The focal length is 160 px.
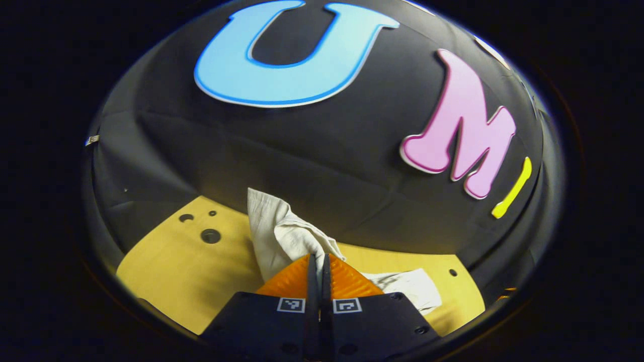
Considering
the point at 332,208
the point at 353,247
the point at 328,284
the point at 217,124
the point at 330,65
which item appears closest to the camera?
the point at 328,284

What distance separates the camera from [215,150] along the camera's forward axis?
252 millimetres

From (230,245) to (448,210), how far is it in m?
0.498

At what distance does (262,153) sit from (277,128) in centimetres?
5.5

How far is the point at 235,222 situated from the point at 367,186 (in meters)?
0.342

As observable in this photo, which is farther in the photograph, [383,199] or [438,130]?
[383,199]

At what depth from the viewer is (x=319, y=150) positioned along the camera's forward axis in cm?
23.0

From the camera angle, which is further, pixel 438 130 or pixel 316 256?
pixel 438 130

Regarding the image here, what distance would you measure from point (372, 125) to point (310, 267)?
0.656 feet

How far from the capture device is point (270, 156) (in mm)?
247

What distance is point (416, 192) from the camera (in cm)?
25.3

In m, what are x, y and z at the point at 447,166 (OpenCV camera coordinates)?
(0.211, -0.034, 0.208)

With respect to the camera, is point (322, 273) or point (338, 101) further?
point (338, 101)

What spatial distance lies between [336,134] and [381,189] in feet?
0.420

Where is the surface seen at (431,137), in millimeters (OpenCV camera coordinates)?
(161, -78, 185)

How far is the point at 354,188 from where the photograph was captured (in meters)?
0.266

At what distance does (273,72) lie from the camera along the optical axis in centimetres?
15.6

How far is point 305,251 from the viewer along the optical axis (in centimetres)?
13.5

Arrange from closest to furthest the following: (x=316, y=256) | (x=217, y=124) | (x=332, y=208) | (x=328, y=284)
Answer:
1. (x=328, y=284)
2. (x=316, y=256)
3. (x=217, y=124)
4. (x=332, y=208)

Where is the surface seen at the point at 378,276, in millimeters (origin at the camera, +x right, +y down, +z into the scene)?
(144, 262, 324)

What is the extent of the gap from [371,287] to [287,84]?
0.247 metres

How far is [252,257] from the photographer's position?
0.296 m

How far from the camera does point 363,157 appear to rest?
0.227 meters
